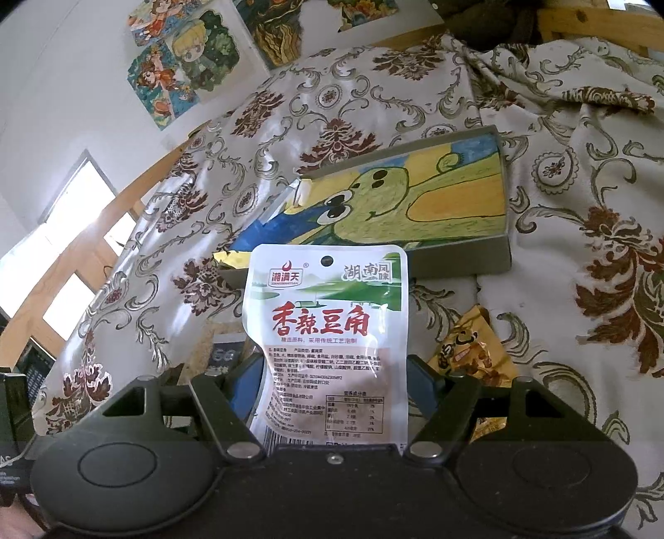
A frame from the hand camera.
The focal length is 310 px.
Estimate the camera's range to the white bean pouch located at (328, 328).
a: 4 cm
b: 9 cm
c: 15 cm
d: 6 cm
c

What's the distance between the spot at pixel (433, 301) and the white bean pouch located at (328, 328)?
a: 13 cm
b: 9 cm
a

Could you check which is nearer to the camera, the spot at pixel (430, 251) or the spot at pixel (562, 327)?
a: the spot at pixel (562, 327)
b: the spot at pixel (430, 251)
a

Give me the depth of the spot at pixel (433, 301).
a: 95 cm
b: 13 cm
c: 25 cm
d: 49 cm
c

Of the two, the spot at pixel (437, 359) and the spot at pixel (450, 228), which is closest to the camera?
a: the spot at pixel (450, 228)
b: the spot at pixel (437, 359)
b

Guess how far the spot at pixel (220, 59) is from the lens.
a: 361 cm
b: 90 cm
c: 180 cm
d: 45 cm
b

